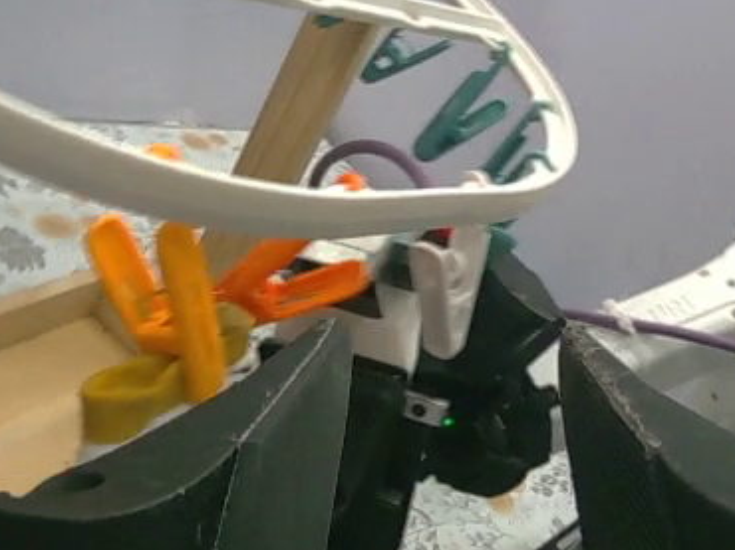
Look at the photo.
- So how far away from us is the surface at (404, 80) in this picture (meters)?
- approximately 1.187 meters
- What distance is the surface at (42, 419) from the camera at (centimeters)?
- approximately 64.2 centimeters
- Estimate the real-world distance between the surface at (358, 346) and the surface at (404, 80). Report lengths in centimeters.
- approximately 94.0 centimeters
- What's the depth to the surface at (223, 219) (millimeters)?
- approximately 195 millimeters
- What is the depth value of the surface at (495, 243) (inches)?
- approximately 14.4 inches
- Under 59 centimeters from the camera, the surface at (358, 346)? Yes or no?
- yes
